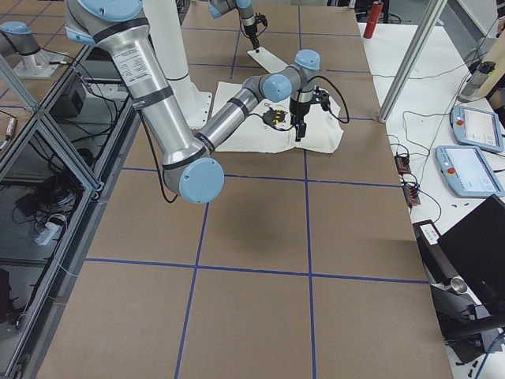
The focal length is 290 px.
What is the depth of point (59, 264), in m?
1.796
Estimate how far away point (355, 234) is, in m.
1.093
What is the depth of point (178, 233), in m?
1.093
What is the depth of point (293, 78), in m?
0.848
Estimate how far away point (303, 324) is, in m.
0.916
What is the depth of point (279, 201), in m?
1.178
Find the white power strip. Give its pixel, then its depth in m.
(45, 238), 1.847 m
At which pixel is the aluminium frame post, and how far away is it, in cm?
(433, 13), 102.1 cm
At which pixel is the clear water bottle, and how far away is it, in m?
(476, 79), 1.627 m
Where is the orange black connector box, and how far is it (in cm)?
(403, 165), 138.0 cm
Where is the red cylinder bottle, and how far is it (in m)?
(375, 13), 1.958 m
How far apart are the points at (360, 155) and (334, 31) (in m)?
1.087
